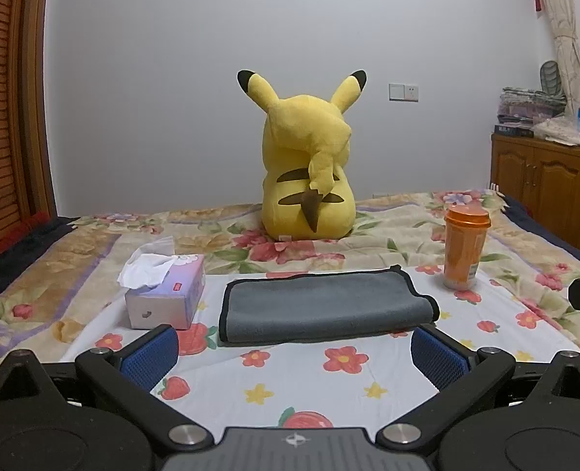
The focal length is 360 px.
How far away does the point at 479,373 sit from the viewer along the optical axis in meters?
0.076

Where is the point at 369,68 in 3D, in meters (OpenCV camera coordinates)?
(0.407, -0.865, 1.706)

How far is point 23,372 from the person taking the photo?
0.072 metres

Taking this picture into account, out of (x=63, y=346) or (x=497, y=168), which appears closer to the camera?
(x=63, y=346)

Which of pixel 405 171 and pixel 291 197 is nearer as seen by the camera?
pixel 291 197

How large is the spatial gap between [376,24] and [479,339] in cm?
174.6

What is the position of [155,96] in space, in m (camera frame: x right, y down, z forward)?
(-0.682, -0.707, 1.658)

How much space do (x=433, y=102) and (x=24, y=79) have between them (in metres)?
1.859

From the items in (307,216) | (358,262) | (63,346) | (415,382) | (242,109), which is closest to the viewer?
(415,382)

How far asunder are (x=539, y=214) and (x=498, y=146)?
1.702ft

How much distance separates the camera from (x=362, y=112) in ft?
5.825

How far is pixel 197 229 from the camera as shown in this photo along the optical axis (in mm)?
982

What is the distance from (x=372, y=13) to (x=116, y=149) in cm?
151.8

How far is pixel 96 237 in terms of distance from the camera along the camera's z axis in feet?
2.753

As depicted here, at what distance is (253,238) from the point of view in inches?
35.42

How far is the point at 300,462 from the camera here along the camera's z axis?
52 millimetres

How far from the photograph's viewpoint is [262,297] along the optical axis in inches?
21.45

